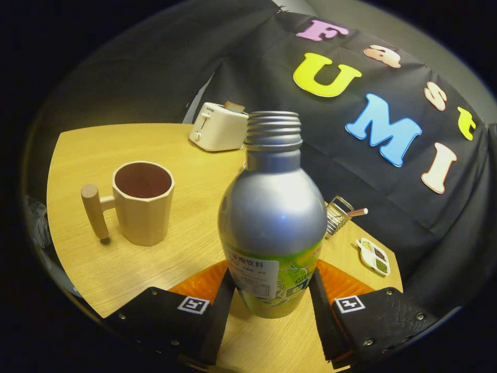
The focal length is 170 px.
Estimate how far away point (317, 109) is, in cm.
66.7
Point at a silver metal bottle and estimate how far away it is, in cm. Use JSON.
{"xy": [272, 207], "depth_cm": 7.5}
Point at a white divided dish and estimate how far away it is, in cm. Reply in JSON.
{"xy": [374, 256], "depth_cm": 41.3}
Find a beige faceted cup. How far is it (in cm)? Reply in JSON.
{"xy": [143, 207], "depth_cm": 14.8}
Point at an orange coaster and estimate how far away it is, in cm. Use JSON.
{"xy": [197, 283], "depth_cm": 9.3}
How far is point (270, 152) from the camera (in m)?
0.076
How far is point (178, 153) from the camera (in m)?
0.462
